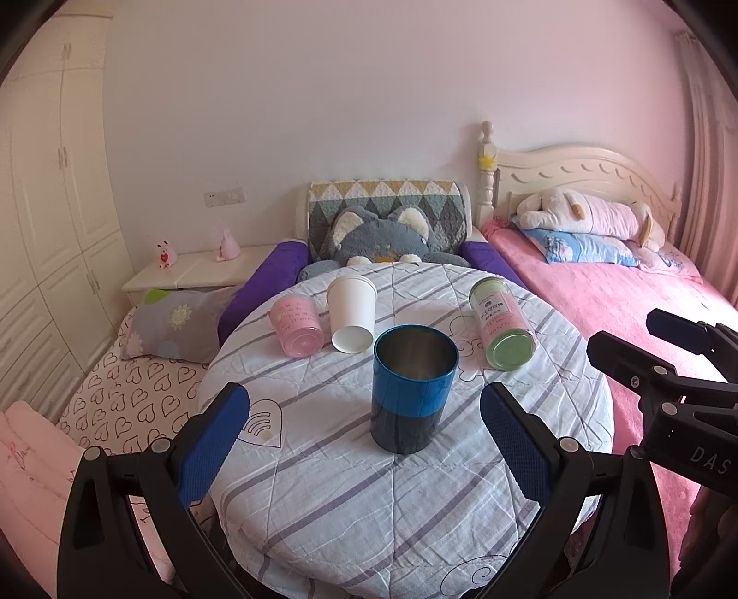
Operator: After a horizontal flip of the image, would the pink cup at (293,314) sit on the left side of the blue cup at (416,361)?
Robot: No
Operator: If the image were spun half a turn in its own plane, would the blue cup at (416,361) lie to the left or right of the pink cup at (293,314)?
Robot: Left
